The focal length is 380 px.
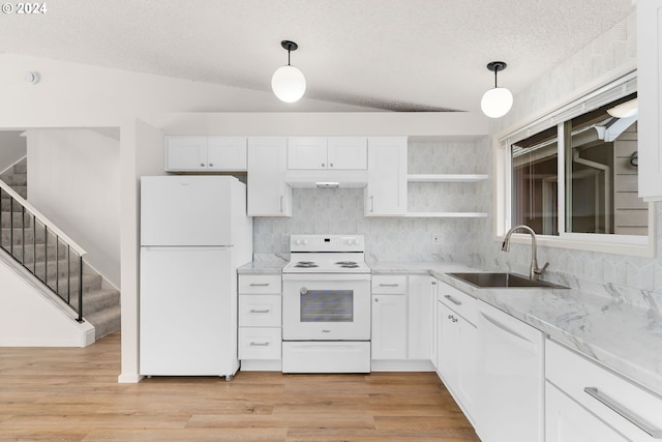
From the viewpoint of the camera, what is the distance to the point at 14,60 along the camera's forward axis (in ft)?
12.3

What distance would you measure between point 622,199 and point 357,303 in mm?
1925

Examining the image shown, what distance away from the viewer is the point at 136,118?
300cm

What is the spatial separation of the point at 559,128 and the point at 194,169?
2956 millimetres

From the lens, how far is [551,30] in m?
2.06

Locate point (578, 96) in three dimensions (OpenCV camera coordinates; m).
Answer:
(1.45, -0.73, 2.21)

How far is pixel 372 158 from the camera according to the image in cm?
349

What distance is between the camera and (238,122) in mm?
3496

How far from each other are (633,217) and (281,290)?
239cm

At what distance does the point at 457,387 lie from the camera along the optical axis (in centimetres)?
252

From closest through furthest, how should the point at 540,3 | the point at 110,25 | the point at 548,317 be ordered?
the point at 548,317
the point at 540,3
the point at 110,25

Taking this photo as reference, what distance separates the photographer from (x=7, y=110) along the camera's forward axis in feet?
12.0

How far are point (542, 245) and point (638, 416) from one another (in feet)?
5.72

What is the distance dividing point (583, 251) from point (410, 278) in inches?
52.8

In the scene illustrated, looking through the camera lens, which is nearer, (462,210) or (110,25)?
(110,25)

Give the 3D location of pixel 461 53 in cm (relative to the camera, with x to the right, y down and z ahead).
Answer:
(86, -110, 247)

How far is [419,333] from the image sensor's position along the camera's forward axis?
3176 millimetres

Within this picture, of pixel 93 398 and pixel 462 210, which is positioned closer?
pixel 93 398

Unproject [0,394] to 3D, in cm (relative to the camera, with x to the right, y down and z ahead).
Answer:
(-243, 128, 277)

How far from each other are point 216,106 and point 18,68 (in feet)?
6.43

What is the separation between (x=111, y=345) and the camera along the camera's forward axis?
155 inches

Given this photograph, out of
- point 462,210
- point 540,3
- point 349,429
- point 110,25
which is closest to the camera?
point 540,3

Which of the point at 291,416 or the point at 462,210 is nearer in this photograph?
the point at 291,416
